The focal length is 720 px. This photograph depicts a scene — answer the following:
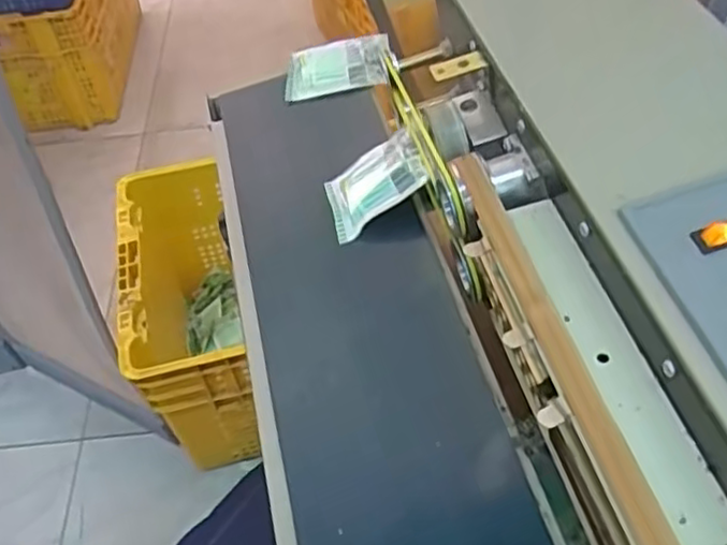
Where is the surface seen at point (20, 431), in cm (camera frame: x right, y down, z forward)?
(-58.4, 27.2, 122.4)

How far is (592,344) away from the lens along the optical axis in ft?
1.159

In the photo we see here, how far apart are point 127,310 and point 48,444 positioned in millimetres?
394

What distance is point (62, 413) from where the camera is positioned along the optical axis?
1.229m

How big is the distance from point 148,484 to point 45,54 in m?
1.066

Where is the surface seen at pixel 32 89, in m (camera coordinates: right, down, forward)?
(-0.808, -0.447, 1.753)

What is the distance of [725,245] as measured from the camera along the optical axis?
328 mm

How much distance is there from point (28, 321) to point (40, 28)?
0.740 m

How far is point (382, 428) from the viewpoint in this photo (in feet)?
2.150

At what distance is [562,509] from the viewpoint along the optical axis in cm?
54.8

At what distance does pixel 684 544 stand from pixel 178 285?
116.9 cm

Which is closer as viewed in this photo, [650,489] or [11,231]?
[650,489]

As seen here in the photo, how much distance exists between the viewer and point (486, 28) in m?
0.611

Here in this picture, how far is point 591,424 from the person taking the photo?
1.071 feet

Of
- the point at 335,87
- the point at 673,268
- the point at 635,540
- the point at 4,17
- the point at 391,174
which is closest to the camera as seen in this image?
the point at 635,540

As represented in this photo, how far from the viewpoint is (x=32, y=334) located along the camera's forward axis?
126.9 cm

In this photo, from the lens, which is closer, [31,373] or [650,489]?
[650,489]

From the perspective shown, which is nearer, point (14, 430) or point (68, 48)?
point (14, 430)

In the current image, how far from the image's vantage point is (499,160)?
44.9cm

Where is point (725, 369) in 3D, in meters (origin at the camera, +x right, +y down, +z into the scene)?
(0.151, 0.040, 0.299)

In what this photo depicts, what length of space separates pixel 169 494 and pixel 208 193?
0.505m

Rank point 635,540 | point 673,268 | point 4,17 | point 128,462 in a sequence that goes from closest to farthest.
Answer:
point 635,540 < point 673,268 < point 128,462 < point 4,17

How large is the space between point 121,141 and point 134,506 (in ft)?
3.231
